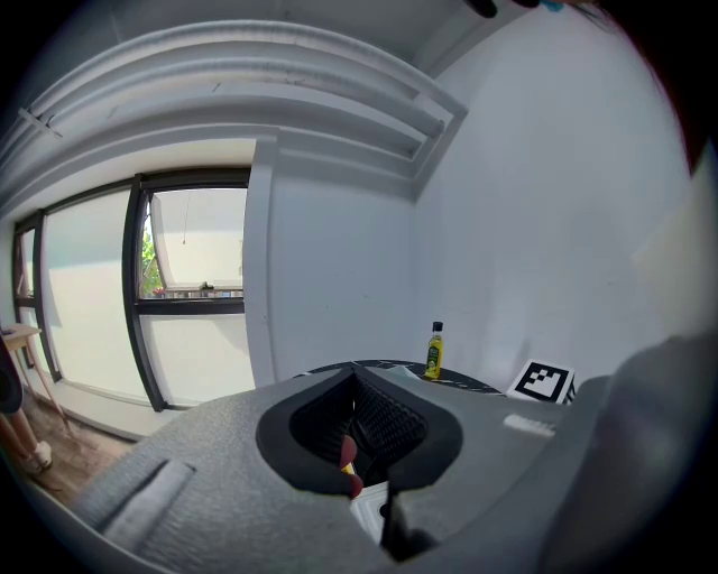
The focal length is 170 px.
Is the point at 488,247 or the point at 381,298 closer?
the point at 488,247

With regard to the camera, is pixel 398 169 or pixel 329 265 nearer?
pixel 329 265

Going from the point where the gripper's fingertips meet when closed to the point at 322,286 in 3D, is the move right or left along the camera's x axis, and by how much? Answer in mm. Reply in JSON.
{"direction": "left", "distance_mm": 196}

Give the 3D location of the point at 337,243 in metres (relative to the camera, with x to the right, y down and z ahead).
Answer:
(-0.113, -0.228, 0.903)

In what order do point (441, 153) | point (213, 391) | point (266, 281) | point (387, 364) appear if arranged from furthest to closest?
point (213, 391), point (441, 153), point (266, 281), point (387, 364)

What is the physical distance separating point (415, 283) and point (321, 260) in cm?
65.6

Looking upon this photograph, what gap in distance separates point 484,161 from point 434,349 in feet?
3.005

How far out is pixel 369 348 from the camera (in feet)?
3.382

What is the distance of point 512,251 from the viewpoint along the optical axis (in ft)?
1.871

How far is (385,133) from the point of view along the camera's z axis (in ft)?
2.943

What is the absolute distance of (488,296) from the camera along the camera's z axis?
2.223 ft

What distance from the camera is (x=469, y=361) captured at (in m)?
0.751

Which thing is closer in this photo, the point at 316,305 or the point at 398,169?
the point at 316,305

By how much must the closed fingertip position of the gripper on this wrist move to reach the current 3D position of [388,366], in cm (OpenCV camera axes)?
(11.5, 26.9, 52.2)

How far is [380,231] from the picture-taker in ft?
3.299

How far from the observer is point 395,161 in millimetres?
1016

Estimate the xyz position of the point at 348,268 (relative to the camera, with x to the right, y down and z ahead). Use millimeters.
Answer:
(-53, -95, 939)

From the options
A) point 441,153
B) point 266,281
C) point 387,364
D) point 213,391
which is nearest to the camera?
point 387,364

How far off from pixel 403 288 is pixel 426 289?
15.3 cm

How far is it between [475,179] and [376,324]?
989 mm

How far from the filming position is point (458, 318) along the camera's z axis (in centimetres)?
83.3

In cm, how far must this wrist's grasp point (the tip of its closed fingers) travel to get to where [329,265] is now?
81.8

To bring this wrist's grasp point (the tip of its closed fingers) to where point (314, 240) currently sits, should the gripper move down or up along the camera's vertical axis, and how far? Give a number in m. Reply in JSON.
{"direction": "up", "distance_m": 0.290}

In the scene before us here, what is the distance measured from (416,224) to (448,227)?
263mm

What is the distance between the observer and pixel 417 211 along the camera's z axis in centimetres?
107.7

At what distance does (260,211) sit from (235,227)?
499 mm

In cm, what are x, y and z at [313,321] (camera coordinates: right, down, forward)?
(-23.7, 19.2, 88.3)
